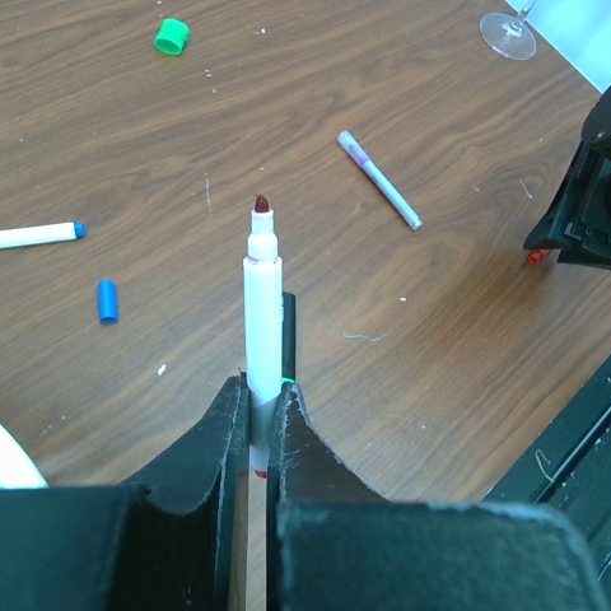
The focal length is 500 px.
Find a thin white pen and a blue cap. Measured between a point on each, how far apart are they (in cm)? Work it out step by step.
Thin white pen: pixel (348, 140), depth ≈ 48.1 cm
Blue cap: pixel (107, 289), depth ≈ 37.0 cm
Difference across the image ≈ 24.3 cm
Depth difference = 48.1 − 37.0 = 11.1 cm
Total distance = √(difference across the image² + depth difference²) = √(24.3² + 11.1²) = 26.7 cm
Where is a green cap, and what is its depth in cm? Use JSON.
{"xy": [172, 37], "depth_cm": 47.4}
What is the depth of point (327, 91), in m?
0.514
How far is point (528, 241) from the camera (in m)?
0.469
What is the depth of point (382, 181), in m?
0.470
